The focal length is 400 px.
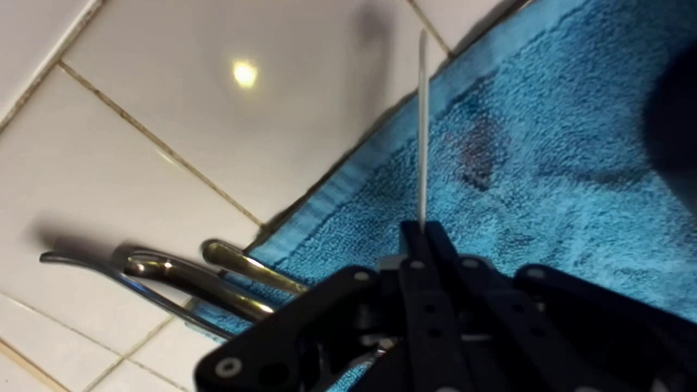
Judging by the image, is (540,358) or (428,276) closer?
(540,358)

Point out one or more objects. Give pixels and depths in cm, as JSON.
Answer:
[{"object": "blue towel", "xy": [536, 218], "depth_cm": 19.1}]

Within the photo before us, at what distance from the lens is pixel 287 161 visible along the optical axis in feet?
0.559

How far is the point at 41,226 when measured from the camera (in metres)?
0.174

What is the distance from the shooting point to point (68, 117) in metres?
0.154

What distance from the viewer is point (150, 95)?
153mm

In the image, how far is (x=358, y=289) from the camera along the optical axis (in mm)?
112

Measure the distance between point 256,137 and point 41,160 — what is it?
8.6 centimetres

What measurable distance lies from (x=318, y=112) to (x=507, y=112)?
7.7 centimetres

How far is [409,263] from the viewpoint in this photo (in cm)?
12.8

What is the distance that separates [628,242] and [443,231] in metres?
0.115

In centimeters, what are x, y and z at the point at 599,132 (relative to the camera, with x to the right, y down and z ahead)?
(11.0, -2.9, 17.6)

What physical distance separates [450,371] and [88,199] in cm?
16.5

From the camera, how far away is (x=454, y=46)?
155 mm

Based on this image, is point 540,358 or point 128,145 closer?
point 540,358

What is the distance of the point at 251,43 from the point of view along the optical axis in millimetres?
148

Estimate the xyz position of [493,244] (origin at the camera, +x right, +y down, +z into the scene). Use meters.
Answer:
(0.071, 0.023, 0.197)

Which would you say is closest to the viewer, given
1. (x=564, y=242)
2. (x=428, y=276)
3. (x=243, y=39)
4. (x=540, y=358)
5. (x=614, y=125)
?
(x=540, y=358)
